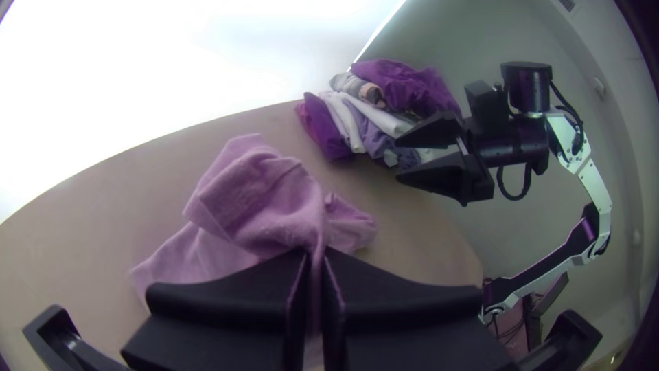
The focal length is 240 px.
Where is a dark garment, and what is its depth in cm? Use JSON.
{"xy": [312, 111], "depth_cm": 48.3}
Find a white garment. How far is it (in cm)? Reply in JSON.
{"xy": [330, 97], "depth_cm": 48.9}
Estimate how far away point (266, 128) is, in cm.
44.0
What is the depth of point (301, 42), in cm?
59.4
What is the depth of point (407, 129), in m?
0.421
